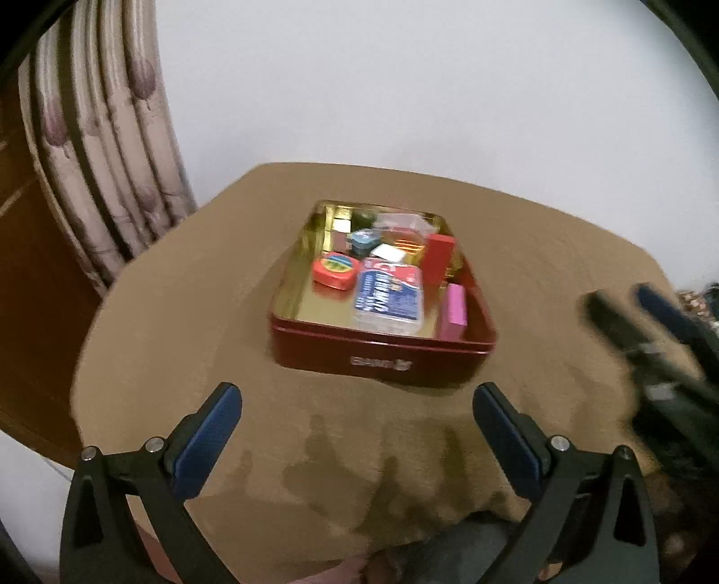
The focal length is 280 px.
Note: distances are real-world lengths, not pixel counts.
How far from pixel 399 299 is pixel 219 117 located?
2.296ft

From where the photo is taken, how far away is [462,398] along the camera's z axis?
0.240 m

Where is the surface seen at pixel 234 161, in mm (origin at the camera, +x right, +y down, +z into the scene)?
(-343, -398, 635)

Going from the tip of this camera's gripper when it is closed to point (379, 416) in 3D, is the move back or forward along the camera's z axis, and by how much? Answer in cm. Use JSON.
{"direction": "forward", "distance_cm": 8.8}

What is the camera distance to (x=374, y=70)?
421mm

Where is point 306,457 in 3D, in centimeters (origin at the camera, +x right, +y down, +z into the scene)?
(-4.1, 11.9, 19.0)

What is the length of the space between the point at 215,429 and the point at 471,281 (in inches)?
9.51

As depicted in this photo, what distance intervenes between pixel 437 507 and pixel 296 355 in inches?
6.90

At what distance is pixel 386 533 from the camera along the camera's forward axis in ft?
0.518

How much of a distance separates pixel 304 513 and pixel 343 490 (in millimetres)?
36

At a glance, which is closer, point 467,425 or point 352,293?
point 467,425

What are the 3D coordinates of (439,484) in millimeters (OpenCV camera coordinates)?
(68, 150, 190)

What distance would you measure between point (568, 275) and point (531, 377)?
0.246 meters

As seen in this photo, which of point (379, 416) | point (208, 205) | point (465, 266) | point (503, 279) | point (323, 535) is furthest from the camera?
point (208, 205)

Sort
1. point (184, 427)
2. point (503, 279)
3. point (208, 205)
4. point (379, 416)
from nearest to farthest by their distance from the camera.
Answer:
point (184, 427) < point (379, 416) < point (503, 279) < point (208, 205)

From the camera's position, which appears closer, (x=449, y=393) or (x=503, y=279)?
(x=449, y=393)

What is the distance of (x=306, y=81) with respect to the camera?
45.6cm

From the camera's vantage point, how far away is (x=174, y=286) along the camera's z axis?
29.9cm

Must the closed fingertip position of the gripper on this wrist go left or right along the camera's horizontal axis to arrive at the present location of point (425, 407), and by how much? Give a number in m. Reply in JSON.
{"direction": "right", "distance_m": 0.060}

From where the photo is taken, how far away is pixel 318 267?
11.43 inches

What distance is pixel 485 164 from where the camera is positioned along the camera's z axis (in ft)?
1.734

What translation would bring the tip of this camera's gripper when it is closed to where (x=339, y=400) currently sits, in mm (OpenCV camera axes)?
(-16, 45, 91)

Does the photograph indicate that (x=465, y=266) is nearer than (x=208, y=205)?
Yes

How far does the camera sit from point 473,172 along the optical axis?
0.552 metres

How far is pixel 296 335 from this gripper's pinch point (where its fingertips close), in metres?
0.082

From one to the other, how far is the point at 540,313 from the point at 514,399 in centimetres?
14.6

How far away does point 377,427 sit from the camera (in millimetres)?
214
